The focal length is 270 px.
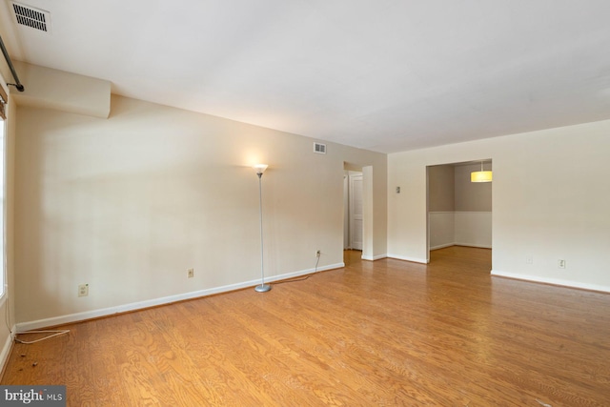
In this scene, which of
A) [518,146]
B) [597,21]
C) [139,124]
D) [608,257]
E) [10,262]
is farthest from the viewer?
[518,146]

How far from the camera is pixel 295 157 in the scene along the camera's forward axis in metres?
4.72

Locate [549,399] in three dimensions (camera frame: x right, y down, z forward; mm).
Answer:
(1533, 1231, 1713)

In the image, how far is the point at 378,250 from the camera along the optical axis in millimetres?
6234

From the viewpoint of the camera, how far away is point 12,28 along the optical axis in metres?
1.96

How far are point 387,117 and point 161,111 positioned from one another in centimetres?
296

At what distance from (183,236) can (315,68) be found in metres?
2.56

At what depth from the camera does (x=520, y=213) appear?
4609 mm

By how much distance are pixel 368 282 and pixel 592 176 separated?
11.8 ft

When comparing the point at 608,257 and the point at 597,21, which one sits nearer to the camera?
the point at 597,21

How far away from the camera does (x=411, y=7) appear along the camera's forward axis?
1.71 metres

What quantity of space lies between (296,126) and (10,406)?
3923mm

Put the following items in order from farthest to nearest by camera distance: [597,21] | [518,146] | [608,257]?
1. [518,146]
2. [608,257]
3. [597,21]

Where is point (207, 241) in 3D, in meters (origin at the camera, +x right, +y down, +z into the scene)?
(-1.33, 0.52, 3.71)

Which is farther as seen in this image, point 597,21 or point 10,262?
point 10,262

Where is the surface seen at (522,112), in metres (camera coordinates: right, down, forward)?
(2.85, -1.18, 3.57)

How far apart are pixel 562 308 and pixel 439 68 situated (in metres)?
3.23

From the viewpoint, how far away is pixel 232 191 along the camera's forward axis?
3959mm

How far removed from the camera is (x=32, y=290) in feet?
8.66

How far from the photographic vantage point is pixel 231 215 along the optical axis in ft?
12.9

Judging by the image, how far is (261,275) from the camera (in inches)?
168

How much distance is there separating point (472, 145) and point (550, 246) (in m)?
2.09

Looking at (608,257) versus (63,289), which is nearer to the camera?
(63,289)
